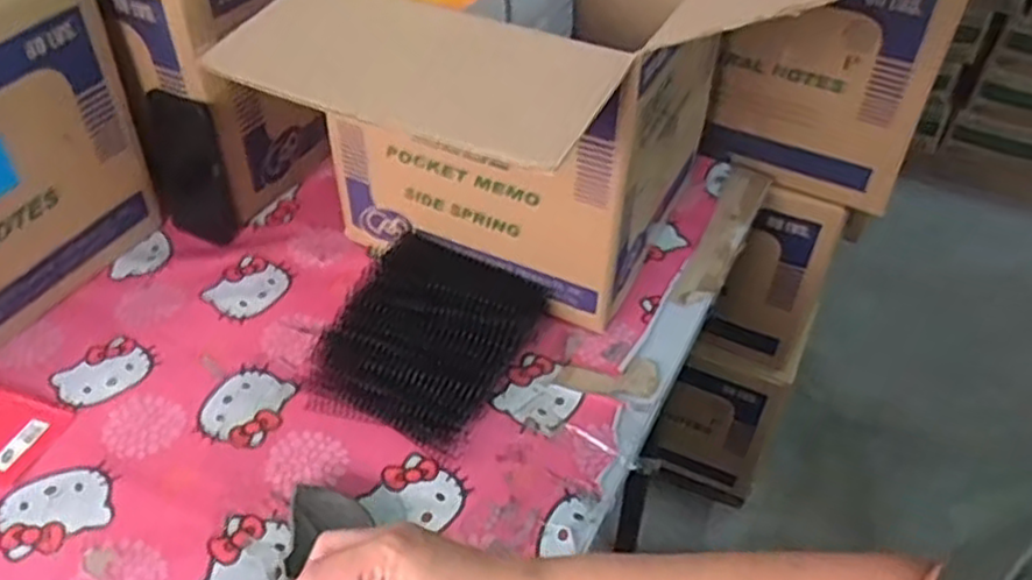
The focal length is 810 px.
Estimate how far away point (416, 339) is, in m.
0.720
